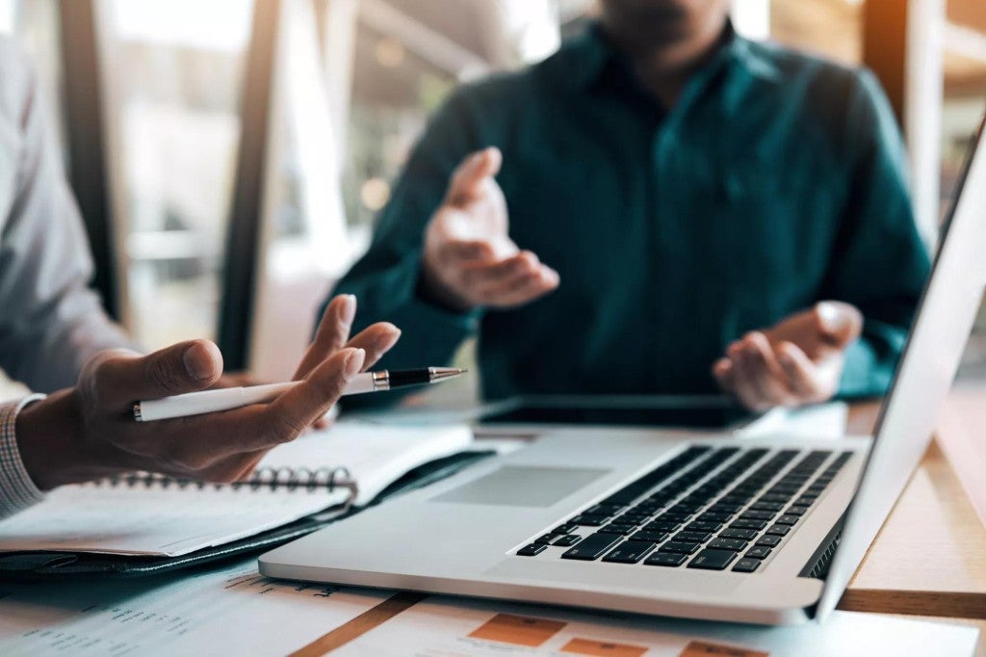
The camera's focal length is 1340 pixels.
The laptop keyboard located at (700, 511) is how far from the camera, in cm? 62.6 cm.
Depth ordering question: the white pen located at (275, 391) in front of pixel (464, 258) relative to the camera? Write 1 for yes and 0 for no. 1
So how far away from us is pixel (32, 464) in this picture, in cm? 64.8 cm.
Find out if pixel (20, 442) is farther than 110 cm from the camera
Write 1 for yes and 0 for no. 0
What distance separates pixel (226, 551) from the camera, in cm? 60.8 cm.
Tell me how far it is between the laptop keyboard located at (700, 511) and the white pen located at (275, 391). In cm, please. 20.4 cm.
